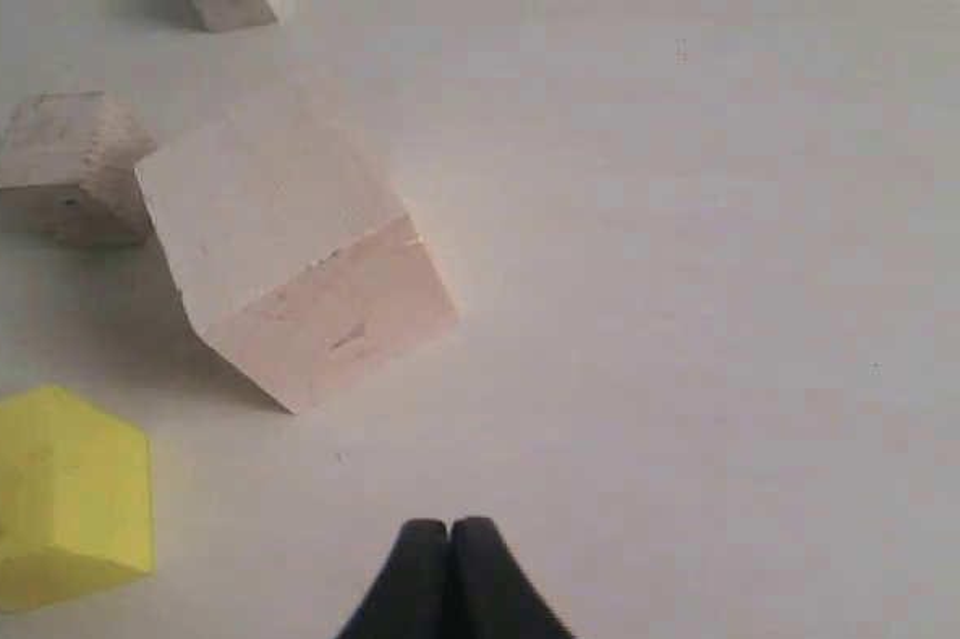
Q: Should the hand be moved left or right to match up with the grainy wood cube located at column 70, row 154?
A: left
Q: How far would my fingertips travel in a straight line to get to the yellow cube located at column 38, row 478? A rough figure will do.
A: 19 centimeters
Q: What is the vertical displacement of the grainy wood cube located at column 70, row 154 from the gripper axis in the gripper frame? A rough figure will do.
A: 4 centimeters up
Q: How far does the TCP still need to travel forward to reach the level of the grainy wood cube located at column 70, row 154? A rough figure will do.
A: 23 centimeters
